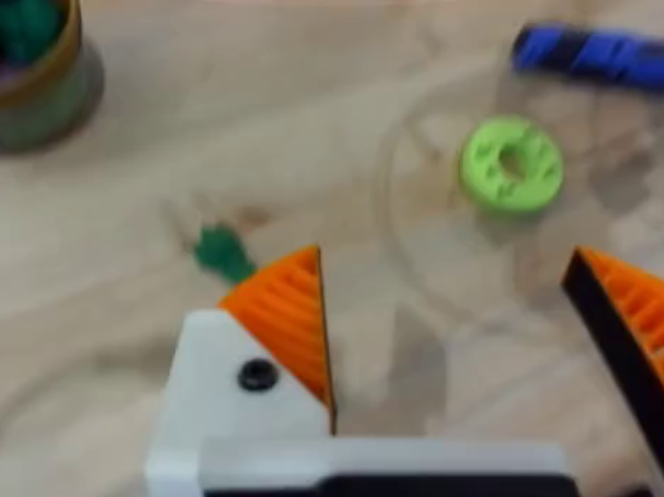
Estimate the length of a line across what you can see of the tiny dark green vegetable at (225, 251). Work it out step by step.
True span ≈ 3.3 cm
Opposite edges: (203, 265), (241, 243)
Span in the image = √((241 - 203)² + (265 - 243)²) = 44 px
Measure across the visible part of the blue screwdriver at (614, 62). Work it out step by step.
True span ≈ 5.5 cm
Opposite edges: (611, 86), (620, 31)
Span in the image = √((620 - 611)² + (86 - 31)²) = 56 px
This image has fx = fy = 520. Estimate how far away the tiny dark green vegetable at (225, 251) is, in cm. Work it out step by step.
Distance = focal length × true span / span in the image = 520 × 3.3 / 44 = 39.0 cm
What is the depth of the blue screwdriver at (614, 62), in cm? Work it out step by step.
Distance = focal length × true span / span in the image = 520 × 5.5 / 56 = 51.1 cm
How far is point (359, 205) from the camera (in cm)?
44.1
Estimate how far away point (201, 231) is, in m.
0.405
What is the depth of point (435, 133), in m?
0.477
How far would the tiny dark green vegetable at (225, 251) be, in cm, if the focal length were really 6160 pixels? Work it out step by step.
Distance = focal length × true span / span in the image = 6160 × 3.3 / 44 = 462.0 cm
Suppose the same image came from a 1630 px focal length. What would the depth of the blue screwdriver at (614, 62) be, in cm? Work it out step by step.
Distance = focal length × true span / span in the image = 1630 × 5.5 / 56 = 160.1 cm
